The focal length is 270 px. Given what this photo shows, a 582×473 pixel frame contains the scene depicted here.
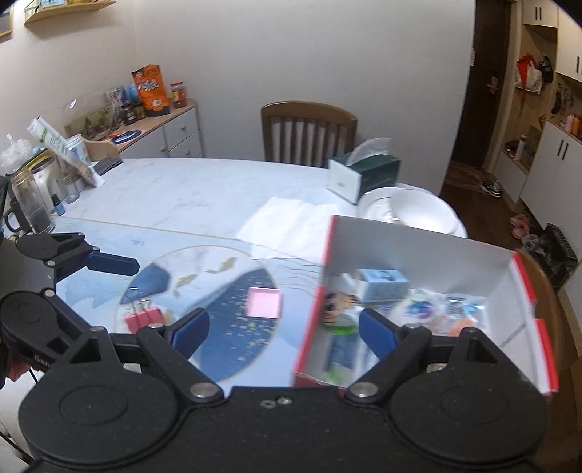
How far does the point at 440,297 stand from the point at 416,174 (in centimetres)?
105.0

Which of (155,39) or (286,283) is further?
(155,39)

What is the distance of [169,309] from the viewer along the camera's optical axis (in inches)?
13.89

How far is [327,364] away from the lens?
0.283m

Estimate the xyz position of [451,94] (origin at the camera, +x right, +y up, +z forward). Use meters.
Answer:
(0.739, 0.687, 0.893)

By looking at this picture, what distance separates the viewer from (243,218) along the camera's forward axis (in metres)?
0.502

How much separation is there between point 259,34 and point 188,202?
2.990 feet

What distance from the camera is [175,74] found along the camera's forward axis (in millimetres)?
1078

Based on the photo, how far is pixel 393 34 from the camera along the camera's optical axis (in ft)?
2.596

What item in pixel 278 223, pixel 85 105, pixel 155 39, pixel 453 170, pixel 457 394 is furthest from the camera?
pixel 453 170

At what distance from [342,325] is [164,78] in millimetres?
1438

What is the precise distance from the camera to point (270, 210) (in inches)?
20.33

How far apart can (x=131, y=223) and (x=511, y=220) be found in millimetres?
2549

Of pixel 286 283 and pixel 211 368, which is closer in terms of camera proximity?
pixel 211 368

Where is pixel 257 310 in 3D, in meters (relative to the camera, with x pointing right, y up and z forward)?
(-0.037, -0.082, 0.353)

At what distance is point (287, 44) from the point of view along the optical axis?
36.35 inches

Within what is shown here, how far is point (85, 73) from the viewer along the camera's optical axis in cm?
73.0
